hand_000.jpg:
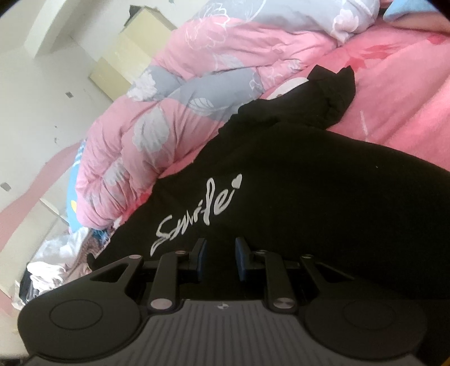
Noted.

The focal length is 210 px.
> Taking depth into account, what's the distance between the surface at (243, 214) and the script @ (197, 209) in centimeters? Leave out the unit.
9.0
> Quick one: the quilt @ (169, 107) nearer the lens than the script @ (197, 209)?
No
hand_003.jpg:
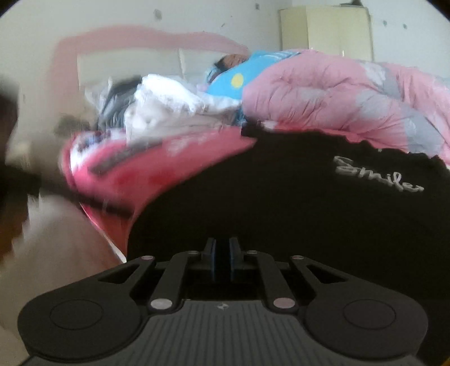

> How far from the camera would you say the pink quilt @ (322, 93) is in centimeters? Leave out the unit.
53.5
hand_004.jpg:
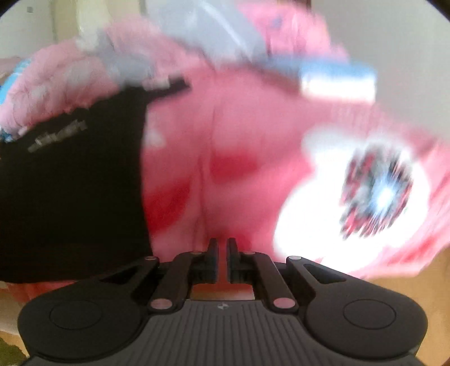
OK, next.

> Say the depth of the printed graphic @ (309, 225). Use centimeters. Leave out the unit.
19.6
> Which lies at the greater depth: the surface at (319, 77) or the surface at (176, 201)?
surface at (319, 77)
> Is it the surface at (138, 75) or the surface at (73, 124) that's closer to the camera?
surface at (73, 124)
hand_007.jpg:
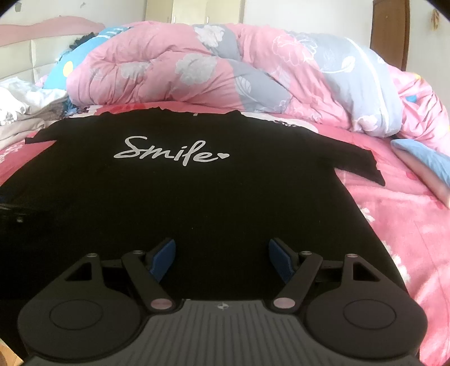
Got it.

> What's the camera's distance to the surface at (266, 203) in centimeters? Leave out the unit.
20.1
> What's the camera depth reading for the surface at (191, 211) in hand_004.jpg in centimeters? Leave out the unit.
18.3
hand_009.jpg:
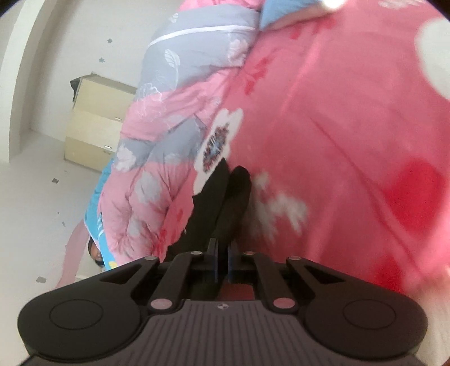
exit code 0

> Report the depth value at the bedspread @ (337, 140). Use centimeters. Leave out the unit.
16.7
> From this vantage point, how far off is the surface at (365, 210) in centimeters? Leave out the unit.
12.5
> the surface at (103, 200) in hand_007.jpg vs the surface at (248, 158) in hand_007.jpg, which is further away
surface at (248, 158) in hand_007.jpg
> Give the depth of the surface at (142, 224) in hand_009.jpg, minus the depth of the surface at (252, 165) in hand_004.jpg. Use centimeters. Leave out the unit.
51.2
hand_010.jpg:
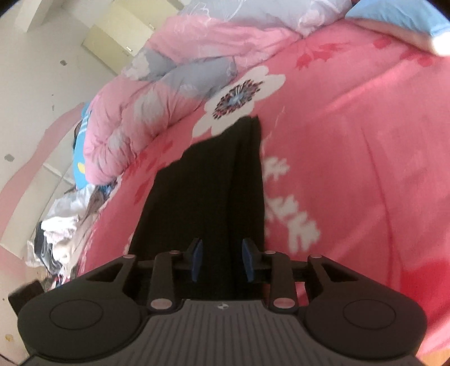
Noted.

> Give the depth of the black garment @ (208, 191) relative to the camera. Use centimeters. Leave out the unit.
24.2
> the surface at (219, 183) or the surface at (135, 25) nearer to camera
surface at (219, 183)
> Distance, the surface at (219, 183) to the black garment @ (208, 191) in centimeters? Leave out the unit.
1.6
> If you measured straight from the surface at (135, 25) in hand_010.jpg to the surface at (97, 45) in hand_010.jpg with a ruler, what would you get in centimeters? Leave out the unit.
52.9
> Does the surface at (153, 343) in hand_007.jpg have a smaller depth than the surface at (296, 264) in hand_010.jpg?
Yes
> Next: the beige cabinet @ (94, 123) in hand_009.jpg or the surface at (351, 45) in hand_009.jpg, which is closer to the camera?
surface at (351, 45) in hand_009.jpg
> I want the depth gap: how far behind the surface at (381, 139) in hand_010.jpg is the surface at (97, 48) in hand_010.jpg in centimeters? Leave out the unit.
146.0
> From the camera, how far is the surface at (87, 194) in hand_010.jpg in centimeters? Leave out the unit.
70.8
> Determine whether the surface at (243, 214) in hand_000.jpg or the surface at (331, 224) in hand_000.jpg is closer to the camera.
surface at (331, 224) in hand_000.jpg
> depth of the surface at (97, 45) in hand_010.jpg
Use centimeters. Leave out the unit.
158.6
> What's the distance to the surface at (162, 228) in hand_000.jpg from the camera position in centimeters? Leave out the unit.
29.2
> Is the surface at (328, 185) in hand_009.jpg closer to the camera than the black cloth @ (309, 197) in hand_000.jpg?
No
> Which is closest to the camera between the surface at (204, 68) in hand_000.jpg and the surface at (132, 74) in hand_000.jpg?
surface at (204, 68) in hand_000.jpg
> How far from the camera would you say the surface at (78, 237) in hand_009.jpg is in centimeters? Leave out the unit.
141.7
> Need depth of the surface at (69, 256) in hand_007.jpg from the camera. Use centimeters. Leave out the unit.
12.8
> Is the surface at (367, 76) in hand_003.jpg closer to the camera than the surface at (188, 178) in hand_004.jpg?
No
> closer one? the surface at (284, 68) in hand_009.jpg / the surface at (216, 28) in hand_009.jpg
surface at (284, 68) in hand_009.jpg
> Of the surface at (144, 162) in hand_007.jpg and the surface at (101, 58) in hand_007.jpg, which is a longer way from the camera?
surface at (101, 58) in hand_007.jpg
